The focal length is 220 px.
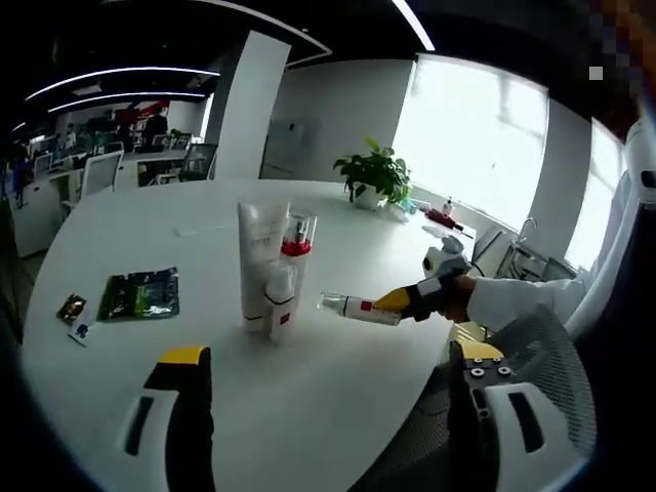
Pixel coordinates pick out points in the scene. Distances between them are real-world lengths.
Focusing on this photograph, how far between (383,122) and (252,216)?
2715mm

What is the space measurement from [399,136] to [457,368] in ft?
8.917

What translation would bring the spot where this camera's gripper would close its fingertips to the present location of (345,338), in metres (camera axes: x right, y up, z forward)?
(0.024, -0.088, 0.178)

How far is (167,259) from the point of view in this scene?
1.125ft

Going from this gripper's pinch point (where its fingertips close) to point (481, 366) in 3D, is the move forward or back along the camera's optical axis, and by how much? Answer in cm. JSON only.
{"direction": "back", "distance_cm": 5.6}

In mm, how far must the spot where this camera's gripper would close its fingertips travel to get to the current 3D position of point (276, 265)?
123

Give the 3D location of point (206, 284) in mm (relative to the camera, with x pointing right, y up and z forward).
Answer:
(-216, -66, 324)

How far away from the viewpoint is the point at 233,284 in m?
0.347

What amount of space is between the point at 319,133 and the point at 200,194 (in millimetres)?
2672

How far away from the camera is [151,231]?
1.347 ft

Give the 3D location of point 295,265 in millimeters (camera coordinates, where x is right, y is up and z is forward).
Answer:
(-43, -24, 257)

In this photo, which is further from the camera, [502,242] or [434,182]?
[434,182]

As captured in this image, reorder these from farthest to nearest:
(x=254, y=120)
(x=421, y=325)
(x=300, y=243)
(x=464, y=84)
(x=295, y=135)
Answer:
1. (x=295, y=135)
2. (x=254, y=120)
3. (x=464, y=84)
4. (x=421, y=325)
5. (x=300, y=243)

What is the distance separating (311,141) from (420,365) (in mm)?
3330

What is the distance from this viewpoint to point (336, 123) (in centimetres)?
272.1

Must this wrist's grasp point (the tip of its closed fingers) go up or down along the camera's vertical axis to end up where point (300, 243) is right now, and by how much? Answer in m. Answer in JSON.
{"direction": "up", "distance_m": 0.054}

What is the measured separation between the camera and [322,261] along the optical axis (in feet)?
1.627

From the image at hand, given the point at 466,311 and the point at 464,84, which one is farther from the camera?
the point at 464,84

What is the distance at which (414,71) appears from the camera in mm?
1917

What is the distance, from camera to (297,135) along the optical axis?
3036mm

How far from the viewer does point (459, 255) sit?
0.315 m

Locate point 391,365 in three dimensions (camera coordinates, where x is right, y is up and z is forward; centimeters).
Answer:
(8.5, -17.1, 26.7)

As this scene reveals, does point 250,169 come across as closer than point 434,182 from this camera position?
No

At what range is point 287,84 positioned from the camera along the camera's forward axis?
10.271 ft

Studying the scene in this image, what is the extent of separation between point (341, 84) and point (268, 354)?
134.44 inches

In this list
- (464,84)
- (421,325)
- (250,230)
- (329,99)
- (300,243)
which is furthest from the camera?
(329,99)

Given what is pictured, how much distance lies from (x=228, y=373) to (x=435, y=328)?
356 mm
